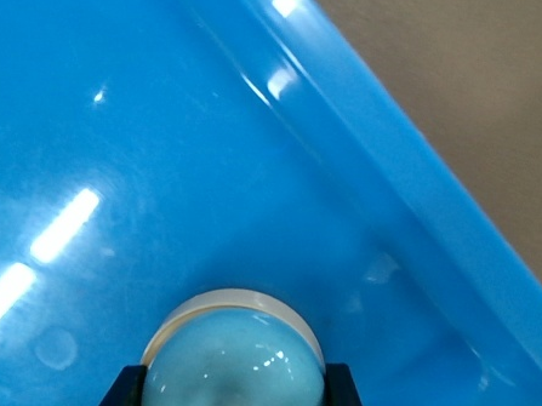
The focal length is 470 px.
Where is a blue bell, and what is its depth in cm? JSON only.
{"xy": [239, 377], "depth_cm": 13.1}
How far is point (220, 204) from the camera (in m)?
0.156
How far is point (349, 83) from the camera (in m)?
0.121
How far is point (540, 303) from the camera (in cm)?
12.6
